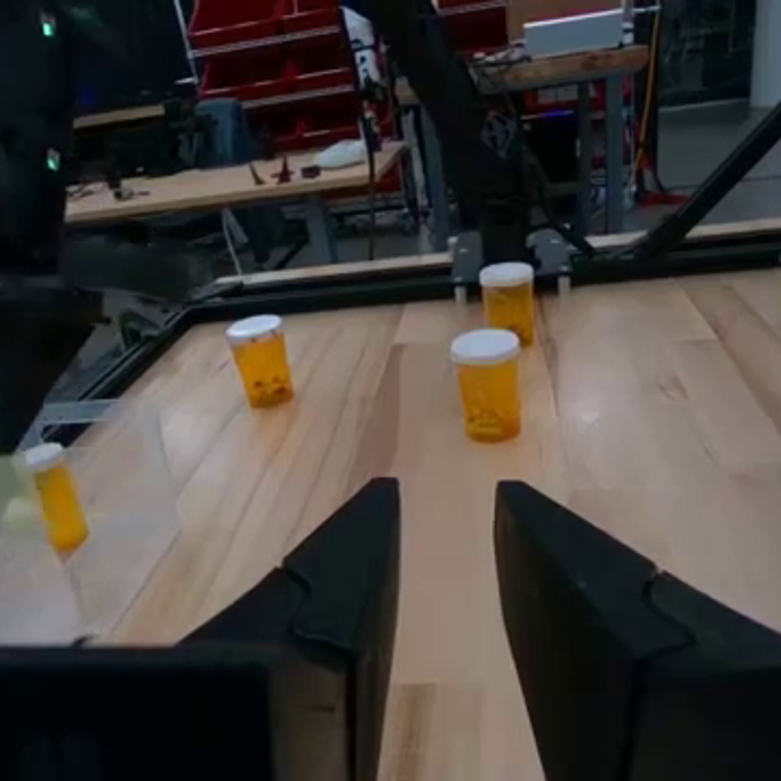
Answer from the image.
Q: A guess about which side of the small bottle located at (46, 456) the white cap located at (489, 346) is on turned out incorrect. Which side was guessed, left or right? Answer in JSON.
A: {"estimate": "left"}
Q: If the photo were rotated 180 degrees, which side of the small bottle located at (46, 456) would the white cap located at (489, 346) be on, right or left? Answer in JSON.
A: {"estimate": "left"}
